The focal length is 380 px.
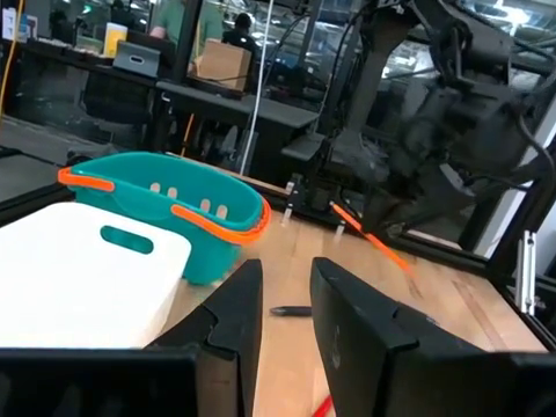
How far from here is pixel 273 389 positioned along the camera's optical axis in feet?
1.077

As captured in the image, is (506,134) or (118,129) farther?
(118,129)

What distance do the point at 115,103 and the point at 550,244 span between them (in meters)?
3.786

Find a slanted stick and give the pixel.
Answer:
(390, 254)

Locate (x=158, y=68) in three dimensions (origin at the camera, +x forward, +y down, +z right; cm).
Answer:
(181.4, -69.3, -59.6)

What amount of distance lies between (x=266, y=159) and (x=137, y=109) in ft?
5.968

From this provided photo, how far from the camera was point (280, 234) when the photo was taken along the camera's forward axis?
2.200 ft

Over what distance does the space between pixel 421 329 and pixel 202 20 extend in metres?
1.324

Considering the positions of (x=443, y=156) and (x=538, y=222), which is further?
(x=538, y=222)

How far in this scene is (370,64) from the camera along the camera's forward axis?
65.6 cm

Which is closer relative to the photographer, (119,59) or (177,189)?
(177,189)

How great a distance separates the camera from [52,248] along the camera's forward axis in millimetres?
328

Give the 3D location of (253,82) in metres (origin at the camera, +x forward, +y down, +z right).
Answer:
(1.327, -0.445, -0.091)

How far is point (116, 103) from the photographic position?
2.578m

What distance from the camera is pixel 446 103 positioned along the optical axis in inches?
17.01

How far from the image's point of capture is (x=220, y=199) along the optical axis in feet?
1.781

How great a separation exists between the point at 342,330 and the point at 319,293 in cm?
1.3

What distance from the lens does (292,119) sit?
1183 mm
